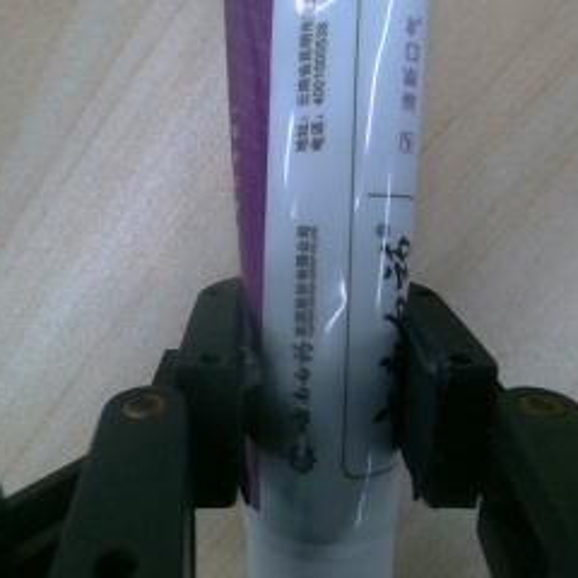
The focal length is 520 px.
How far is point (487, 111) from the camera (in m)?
0.109
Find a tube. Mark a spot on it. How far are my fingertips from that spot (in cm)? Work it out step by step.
Where the fingertips would meet: pixel (309, 324), depth ≈ 11.4 cm
Tube: pixel (323, 54), depth ≈ 7.1 cm
Ahead = object depth - fingertip depth = 7.1 - 11.4 = -4.3 cm
Right of the fingertips ≈ -0.2 cm
Down from the fingertips ≈ -4.0 cm
Total distance = sqrt(ahead^2 + right^2 + down^2) = sqrt((-4.3)^2 + (-0.2)^2 + (-4.0)^2) = 5.9 cm
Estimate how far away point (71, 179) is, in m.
0.110
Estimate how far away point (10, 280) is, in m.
0.112
